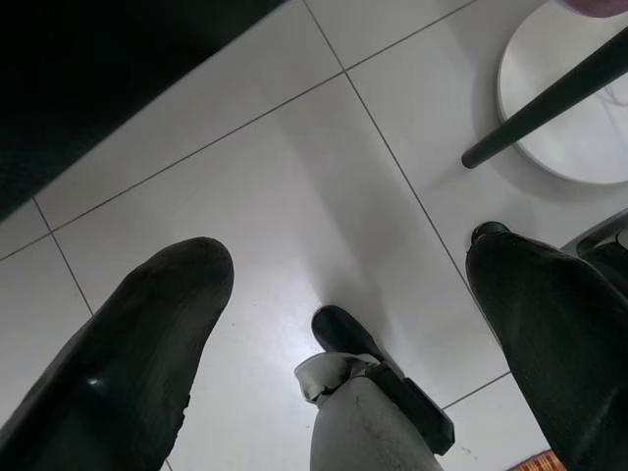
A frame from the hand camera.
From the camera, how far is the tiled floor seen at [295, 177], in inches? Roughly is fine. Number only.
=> 26
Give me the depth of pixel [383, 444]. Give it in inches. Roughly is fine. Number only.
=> 7
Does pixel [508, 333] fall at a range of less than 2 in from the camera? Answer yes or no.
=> No
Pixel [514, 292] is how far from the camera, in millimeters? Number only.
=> 81
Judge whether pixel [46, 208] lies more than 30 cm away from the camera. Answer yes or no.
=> Yes
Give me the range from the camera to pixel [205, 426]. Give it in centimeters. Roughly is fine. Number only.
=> 62
